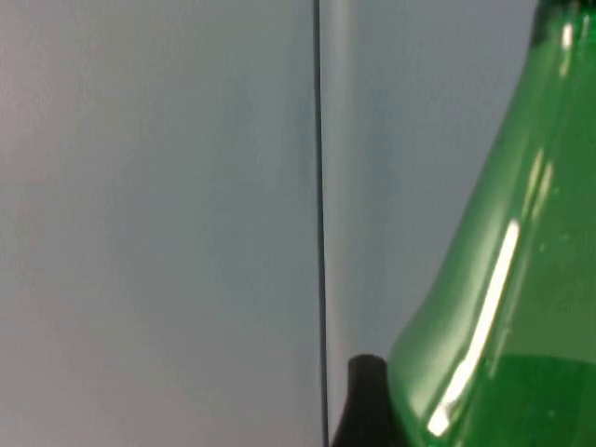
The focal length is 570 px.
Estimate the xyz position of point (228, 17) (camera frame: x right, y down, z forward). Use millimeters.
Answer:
(-33, -107, 274)

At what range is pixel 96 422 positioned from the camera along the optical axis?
0.329 meters

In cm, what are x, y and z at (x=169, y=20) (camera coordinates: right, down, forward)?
(-6.4, -11.0, 28.7)

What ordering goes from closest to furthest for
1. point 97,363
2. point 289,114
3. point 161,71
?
point 289,114 < point 161,71 < point 97,363

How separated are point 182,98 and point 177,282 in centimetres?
9.5

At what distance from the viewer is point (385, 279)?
0.840 ft

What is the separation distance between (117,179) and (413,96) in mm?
160

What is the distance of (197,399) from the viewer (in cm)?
30.2

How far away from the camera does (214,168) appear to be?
28.2 cm

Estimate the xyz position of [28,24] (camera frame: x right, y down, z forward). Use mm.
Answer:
(-149, -120, 319)

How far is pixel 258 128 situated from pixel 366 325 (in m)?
0.106

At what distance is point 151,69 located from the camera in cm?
29.2

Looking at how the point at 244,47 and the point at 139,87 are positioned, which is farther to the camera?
the point at 139,87

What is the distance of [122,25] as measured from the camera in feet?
0.974

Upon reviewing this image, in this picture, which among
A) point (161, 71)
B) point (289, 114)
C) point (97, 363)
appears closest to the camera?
point (289, 114)

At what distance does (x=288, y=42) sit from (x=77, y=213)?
0.151 meters

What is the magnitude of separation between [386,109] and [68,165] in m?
0.179

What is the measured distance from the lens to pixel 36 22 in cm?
31.6

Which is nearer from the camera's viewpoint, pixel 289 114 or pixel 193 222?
pixel 289 114

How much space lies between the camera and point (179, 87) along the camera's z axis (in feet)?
0.938

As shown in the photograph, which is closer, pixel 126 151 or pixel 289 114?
pixel 289 114

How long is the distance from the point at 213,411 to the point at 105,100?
6.85 inches

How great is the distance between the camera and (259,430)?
29.0cm
